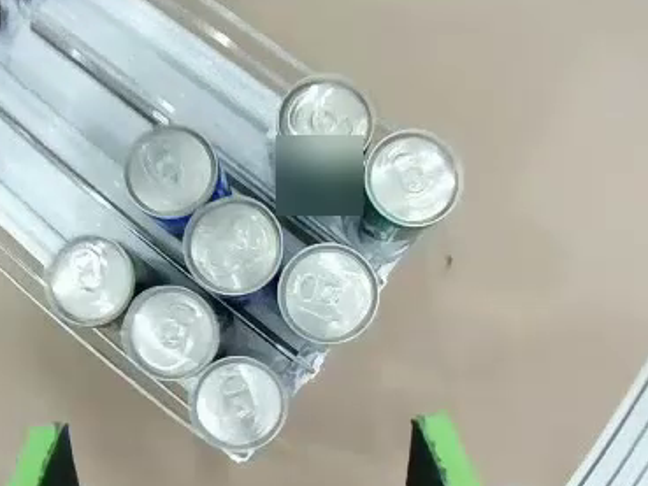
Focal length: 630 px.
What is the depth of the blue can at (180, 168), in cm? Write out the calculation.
Actual size ≈ 5.0 cm
Opposite edges: (139, 206), (208, 144)
Apparent size = sqrt((208 - 139)^2 + (206 - 144)^2) = 93 px
Depth = focal length * actual size / apparent size = 630 * 5.0 / 93 = 33.9 cm
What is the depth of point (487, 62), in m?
0.472
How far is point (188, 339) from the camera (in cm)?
33.7
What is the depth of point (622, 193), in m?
0.450
